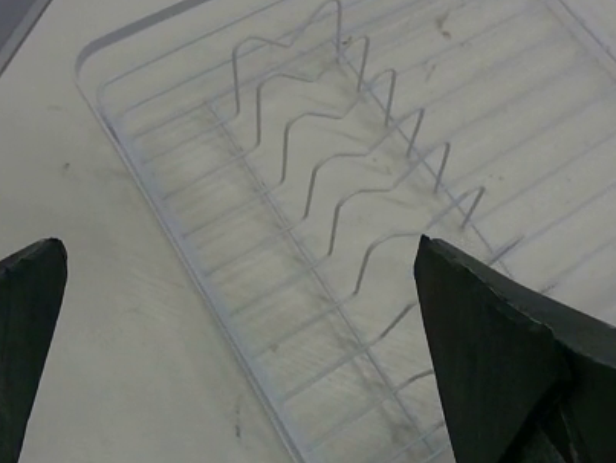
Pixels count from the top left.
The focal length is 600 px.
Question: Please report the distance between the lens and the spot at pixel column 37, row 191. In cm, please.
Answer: 40.4 centimeters

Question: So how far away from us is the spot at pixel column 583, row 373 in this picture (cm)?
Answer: 8.1 centimeters

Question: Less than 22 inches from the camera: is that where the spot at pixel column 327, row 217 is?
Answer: Yes

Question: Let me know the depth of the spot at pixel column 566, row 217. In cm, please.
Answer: 44.5 centimeters

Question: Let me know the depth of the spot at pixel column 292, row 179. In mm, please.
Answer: 428 millimeters

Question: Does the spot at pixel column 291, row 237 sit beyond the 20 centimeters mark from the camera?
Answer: Yes

